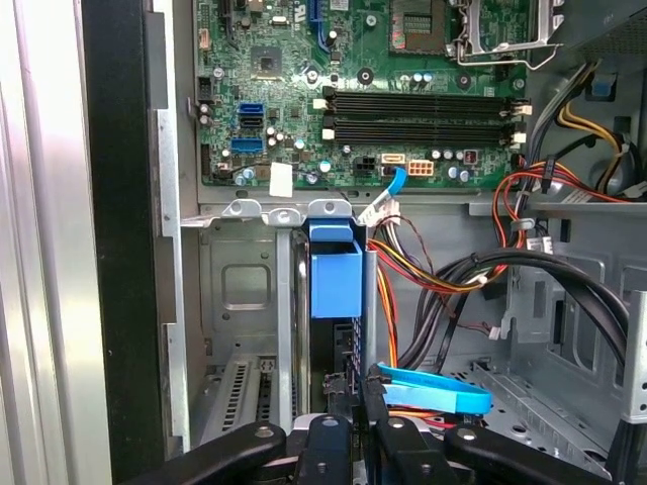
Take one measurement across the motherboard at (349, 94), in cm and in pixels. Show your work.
Physical span: about 24.7 cm
Endpoints: (196, 94), (523, 94)
Span in pixels = 523 - 196 = 327 px
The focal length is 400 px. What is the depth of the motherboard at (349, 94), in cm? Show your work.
Distance from the camera = focal length * physical span / span in pixels = 400 * 24.7 / 327 = 30.2 cm
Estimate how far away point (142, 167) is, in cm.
13.6
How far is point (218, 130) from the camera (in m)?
0.289
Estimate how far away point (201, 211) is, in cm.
29.9
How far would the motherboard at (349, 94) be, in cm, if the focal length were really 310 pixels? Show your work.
Distance from the camera = focal length * physical span / span in pixels = 310 * 24.7 / 327 = 23.4 cm
